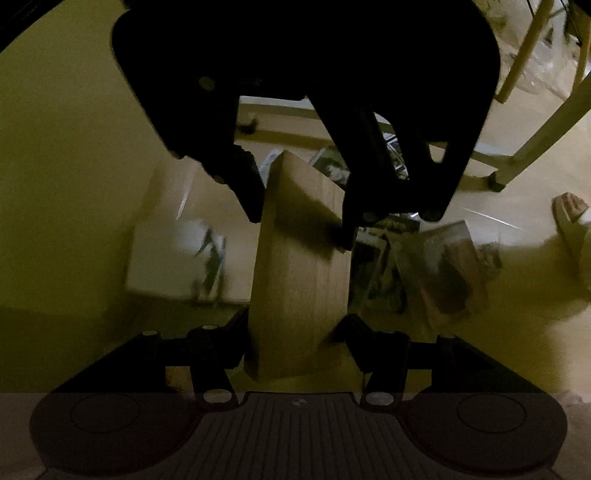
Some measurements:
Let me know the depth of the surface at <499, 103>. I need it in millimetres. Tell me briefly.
The range from the camera to the surface at <499, 103> is 397 millimetres.

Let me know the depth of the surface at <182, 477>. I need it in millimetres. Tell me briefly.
The range from the camera to the surface at <182, 477> is 34 millimetres.

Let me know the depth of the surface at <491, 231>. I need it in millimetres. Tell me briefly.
The range from the camera to the surface at <491, 231> is 324 millimetres.

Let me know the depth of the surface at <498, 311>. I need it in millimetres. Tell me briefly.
The range from the camera to the surface at <498, 311> is 291 millimetres.

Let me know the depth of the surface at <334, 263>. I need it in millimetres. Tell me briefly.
The range from the camera to the surface at <334, 263> is 140 millimetres.

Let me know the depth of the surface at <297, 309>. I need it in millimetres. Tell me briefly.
The range from the camera to the surface at <297, 309> is 119 millimetres.

